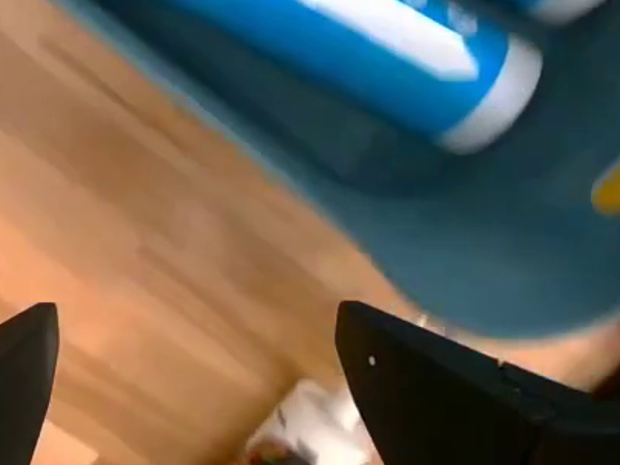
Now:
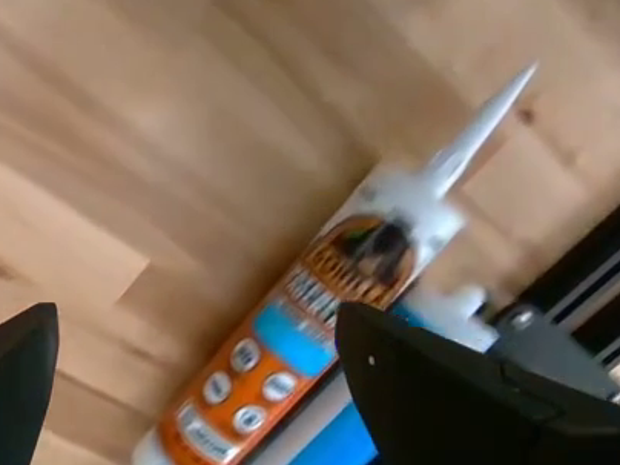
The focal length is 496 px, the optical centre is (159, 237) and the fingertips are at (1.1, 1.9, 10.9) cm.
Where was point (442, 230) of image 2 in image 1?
[345, 463]
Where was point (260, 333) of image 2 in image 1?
out of view
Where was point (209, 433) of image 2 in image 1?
out of view
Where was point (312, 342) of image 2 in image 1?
out of view
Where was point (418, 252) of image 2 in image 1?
out of view
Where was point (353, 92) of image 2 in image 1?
[273, 320]
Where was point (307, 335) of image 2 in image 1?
out of view
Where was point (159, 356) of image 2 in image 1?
out of view
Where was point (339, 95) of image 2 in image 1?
[261, 324]
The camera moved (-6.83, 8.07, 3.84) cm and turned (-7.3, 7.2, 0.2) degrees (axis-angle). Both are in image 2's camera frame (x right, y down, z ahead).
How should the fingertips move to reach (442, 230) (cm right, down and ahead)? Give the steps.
Same point in image 1: (345, 463)
Lens distortion: small
With the camera's turn undone = (345, 463) rotated by (7.3, -7.2, -0.2) degrees = (271, 383)
Disparity in x = 271 - 442 = -171 px
Pixels from centre = 271 - 159 = 112 px
Depth = (focal length · move right - pixels from centre · move ahead) / disparity = (496 · (-6.83) - 112 · 3.84) / (-171) = (-3387.68 - 430.08) / (-171) = -3817.76 / (-171) = 22.3 cm
Right of the camera = (x - centre x) · depth / focal length = (442 - 159) · 22.3 / 496 = 12.7 cm
Down from the camera = (y - centre y) · depth / focal length = (230 - 237) · 22.3 / 496 = -0.3 cm
From the fingertips = (right, down, depth) - fingertips = (12.7, -0.3, 22.3) - (1.1, 1.9, 10.9) = (11.6, -2.2, 11.4) cm
Would closing now pinch that exact spot? no
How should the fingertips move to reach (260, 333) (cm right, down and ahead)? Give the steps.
Same point in image 1: out of view, so can't triangulate
Depth by eye ≈ 25.0 cm
Right of the camera = (x - centre x) · depth / focal length = (260 - 159) · 25.0 / 496 = 5.1 cm
Down from the camera = (y - centre y) · depth / focal length = (333 - 237) · 25.0 / 496 = 4.8 cm
From the fingertips = (right, down, depth) - fingertips = (5.1, 4.8, 25.0) - (1.1, 1.9, 10.9) = (4.0, 2.9, 14.1) cm
Would closing now pinch that exact spot? no
